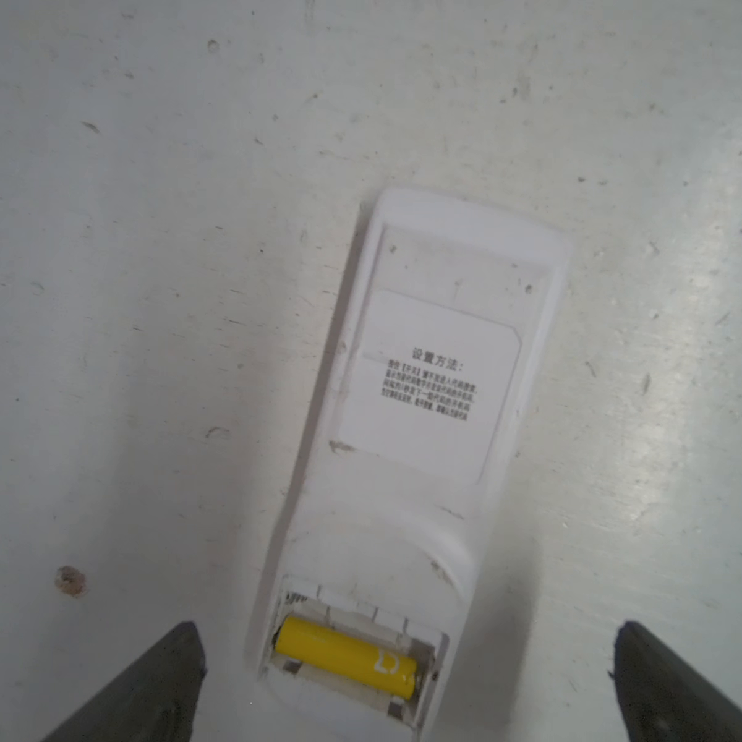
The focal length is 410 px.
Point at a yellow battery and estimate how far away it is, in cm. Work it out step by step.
Position in the image: (345, 655)
Edges: (279, 632), (415, 681)
Size in pixels = sqrt((415 - 279)^2 + (681 - 632)^2) = 145 px
True size: about 4.1 cm
Distance from the camera = focal length * true size / size in pixels = 410 * 4.1 / 145 = 11.6 cm
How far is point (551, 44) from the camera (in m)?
0.114
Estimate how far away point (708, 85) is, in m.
0.110
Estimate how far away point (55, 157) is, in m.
0.137
